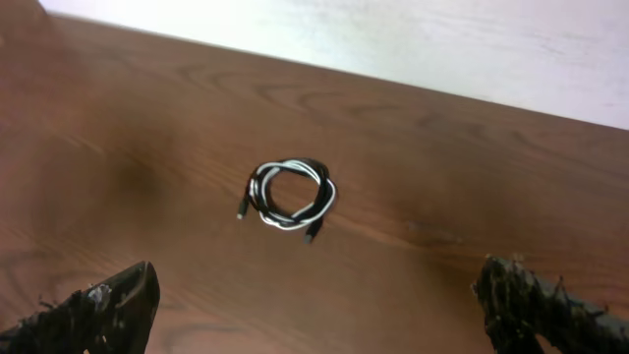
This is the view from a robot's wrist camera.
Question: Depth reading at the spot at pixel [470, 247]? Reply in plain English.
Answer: Roughly 468 mm.

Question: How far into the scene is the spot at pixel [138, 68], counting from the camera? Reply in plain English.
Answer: It's roughly 724 mm from the lens.

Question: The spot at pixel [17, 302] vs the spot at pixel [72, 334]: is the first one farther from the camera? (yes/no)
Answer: yes

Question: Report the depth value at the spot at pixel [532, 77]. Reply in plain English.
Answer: Roughly 550 mm from the viewpoint.

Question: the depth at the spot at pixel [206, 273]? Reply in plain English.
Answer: Approximately 468 mm.

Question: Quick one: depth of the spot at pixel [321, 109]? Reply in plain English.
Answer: Around 627 mm.

